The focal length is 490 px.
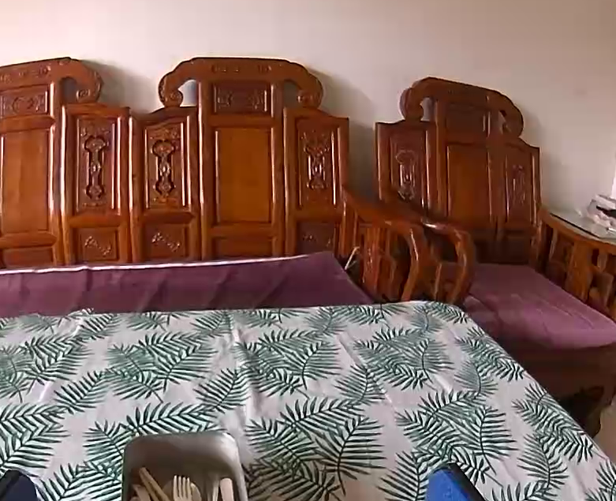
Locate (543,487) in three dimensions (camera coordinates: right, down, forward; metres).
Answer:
(0.317, 0.283, 0.519)

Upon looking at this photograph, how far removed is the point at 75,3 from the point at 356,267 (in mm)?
1259

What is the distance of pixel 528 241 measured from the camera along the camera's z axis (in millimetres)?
1790

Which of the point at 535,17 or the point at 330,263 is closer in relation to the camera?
the point at 330,263

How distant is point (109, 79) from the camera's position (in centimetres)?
143.4

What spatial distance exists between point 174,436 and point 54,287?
36.62 inches

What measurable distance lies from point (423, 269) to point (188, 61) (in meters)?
0.972

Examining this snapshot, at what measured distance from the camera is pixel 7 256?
136.9cm

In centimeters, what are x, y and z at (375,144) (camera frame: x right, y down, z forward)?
(23.8, -37.1, 166.2)

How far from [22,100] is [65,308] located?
29.54 inches

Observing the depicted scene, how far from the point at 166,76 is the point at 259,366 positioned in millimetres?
1087

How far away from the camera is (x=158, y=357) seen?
0.732 meters

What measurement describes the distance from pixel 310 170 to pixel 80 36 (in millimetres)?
889

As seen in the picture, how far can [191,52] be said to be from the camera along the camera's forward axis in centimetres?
147.9

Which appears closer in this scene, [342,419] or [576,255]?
[342,419]

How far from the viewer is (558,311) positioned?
4.378ft

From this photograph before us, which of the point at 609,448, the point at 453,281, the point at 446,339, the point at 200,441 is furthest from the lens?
the point at 609,448

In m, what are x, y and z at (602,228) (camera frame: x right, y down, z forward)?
(1.208, -0.141, 1.724)

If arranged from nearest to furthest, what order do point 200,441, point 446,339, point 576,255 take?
point 200,441 → point 446,339 → point 576,255

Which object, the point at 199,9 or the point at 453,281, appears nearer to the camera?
the point at 453,281

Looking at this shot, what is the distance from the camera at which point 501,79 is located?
1738 mm

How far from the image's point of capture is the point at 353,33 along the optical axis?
1582mm

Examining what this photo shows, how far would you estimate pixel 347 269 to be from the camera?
58.98 inches
